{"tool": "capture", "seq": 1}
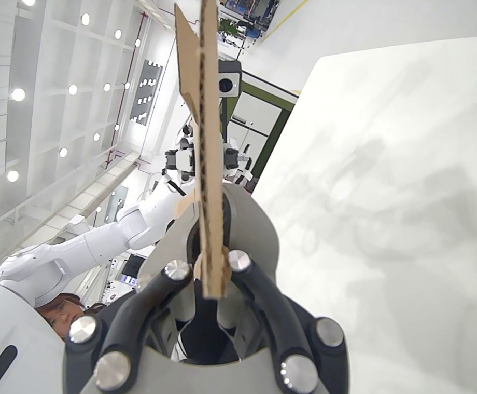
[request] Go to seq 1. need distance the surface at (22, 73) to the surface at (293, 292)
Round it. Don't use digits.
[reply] Five hundred thirty-six centimetres.
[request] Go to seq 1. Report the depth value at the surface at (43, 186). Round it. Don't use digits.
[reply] Four hundred ninety-nine centimetres.
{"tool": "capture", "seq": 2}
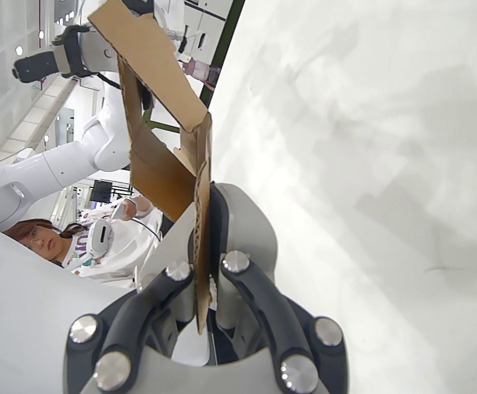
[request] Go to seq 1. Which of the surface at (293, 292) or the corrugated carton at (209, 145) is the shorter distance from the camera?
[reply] The corrugated carton at (209, 145).
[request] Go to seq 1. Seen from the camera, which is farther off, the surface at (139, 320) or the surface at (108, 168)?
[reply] The surface at (108, 168).
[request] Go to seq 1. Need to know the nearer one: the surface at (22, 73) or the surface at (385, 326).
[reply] The surface at (385, 326).
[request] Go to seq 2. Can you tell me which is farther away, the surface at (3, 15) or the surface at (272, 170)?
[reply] The surface at (3, 15).
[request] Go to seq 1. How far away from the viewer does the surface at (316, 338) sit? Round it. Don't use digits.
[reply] Seven centimetres.
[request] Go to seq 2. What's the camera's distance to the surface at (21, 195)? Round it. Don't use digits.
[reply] Forty-eight centimetres.
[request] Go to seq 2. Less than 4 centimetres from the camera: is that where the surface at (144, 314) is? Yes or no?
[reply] No.
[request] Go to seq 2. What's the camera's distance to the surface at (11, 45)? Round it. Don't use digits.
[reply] Four hundred seventy-three centimetres.
